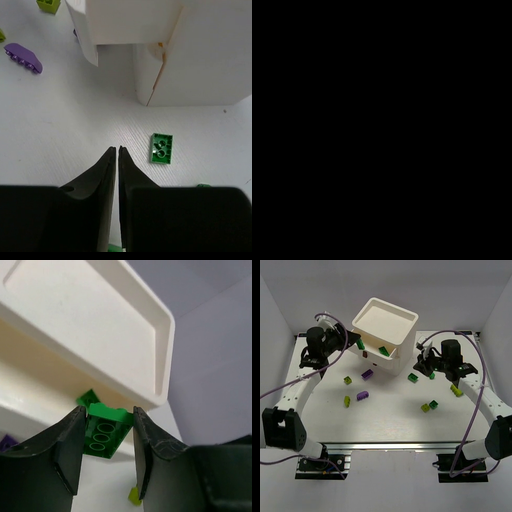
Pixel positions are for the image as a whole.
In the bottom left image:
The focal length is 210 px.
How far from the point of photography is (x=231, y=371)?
2.495 feet

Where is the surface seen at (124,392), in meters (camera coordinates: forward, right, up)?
(0.282, -0.003, -0.009)

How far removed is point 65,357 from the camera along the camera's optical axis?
228 mm

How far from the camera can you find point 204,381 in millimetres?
821

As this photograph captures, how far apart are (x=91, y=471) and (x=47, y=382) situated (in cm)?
28.3

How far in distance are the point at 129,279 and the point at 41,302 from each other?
0.17 metres

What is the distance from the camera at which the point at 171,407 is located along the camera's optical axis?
2.834 ft

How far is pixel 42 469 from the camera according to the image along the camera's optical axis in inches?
2.50

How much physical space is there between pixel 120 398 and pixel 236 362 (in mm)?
591

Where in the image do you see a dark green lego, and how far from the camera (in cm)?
(102, 439), 15.2 cm

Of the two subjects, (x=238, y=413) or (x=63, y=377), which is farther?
(x=238, y=413)

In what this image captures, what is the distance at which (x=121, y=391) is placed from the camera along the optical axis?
0.916 feet

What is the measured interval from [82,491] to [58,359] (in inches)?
12.39

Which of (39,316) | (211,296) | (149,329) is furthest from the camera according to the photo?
(211,296)

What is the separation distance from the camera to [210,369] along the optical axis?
31.72 inches

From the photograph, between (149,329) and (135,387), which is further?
(149,329)

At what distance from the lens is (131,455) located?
10.63 inches

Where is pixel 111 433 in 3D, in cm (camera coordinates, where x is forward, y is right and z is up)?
(14.9, -1.0, -3.5)
